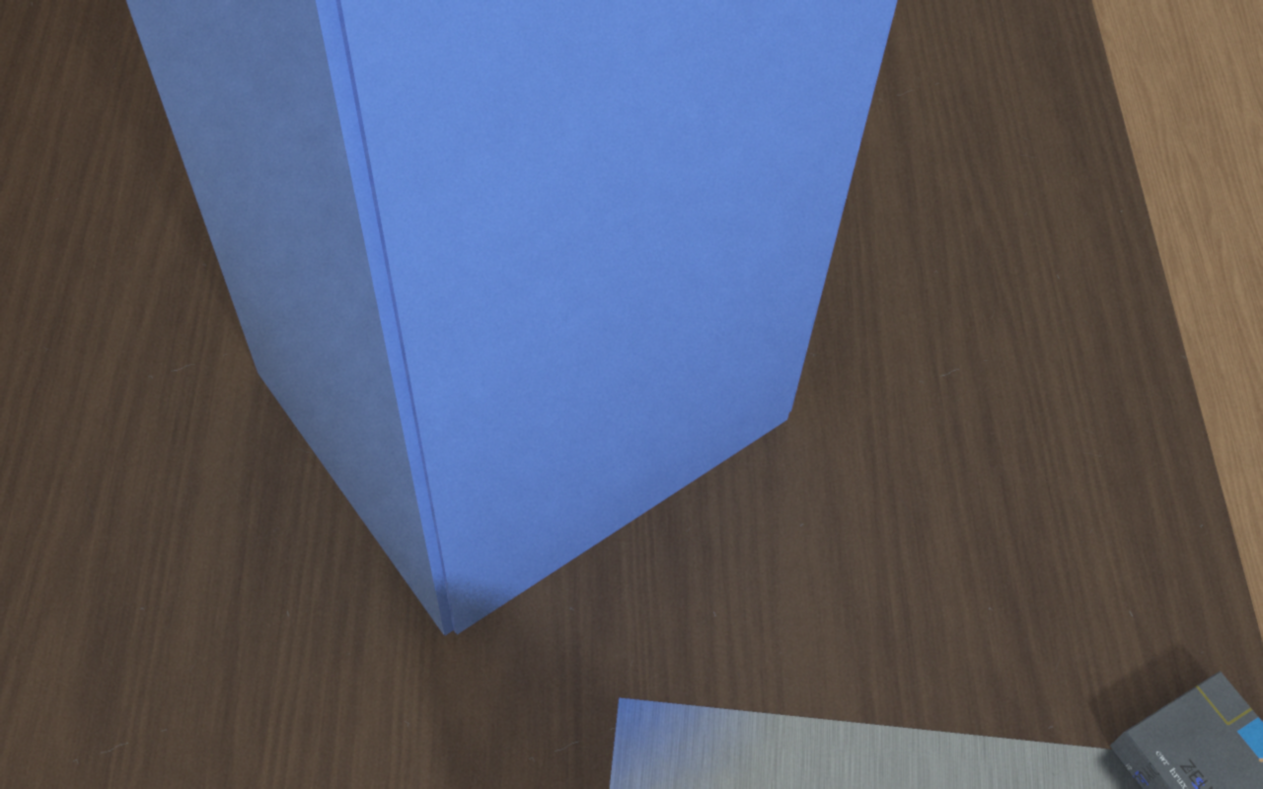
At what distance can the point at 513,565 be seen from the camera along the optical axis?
0.798m

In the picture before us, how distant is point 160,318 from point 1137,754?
2.162 feet

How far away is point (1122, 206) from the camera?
1.009 meters

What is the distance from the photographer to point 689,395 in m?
0.778

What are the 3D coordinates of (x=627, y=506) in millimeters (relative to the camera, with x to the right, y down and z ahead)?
(-3, 67, 841)

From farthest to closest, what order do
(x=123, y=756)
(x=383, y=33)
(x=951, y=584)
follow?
(x=951, y=584)
(x=123, y=756)
(x=383, y=33)

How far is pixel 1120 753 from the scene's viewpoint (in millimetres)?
790

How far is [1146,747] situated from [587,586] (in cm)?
32.6

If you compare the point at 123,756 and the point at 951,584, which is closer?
the point at 123,756

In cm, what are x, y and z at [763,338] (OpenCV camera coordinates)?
(7.3, -3.1, 78.4)

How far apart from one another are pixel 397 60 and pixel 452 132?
0.047m

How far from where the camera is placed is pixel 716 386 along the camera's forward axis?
2.598 ft

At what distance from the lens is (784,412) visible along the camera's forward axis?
89.3 centimetres

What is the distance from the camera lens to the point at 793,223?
2.302 feet

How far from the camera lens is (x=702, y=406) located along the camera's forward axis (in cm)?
80.1

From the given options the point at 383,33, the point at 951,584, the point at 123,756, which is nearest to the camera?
the point at 383,33

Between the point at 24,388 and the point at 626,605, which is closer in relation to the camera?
the point at 626,605

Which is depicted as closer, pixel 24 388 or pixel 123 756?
pixel 123 756

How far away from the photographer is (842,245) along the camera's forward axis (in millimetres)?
982

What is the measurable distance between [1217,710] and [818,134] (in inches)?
15.93

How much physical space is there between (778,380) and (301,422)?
0.957 ft

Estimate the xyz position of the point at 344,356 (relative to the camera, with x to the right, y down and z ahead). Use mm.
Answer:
(-131, -17, 640)

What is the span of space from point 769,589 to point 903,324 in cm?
21.9
